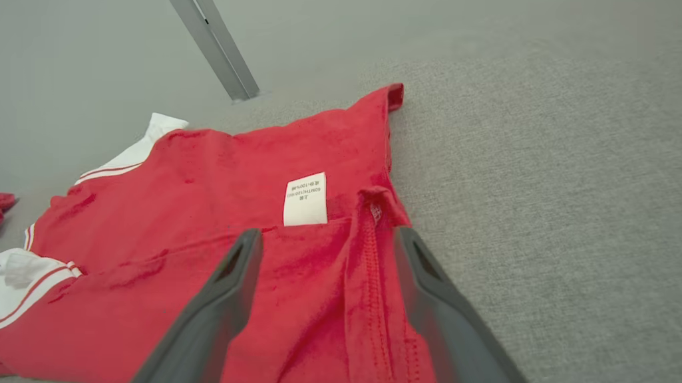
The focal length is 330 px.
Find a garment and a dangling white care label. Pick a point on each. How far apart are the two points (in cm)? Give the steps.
Garment: pixel (130, 241), depth ≈ 27.4 cm
Dangling white care label: pixel (304, 211), depth ≈ 19.6 cm
Difference across the image ≈ 15.1 cm
Depth difference = 27.4 - 19.6 = 7.8 cm
Distance = √(difference across the image² + depth difference²) = √(15.1² + 7.8²) = 17.0 cm
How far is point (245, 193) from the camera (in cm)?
25.0
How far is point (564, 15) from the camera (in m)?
0.294
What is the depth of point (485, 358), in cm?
6.5
